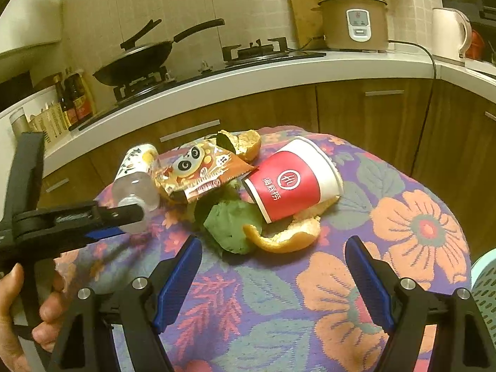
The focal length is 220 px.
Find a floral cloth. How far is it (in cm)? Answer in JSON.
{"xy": [268, 333], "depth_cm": 12.9}
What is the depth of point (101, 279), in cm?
17.8
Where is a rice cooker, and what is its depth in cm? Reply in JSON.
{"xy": [354, 18], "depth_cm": 53.7}
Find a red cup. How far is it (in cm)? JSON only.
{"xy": [297, 177], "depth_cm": 18.8}
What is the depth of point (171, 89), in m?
0.405
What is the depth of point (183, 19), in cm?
68.1
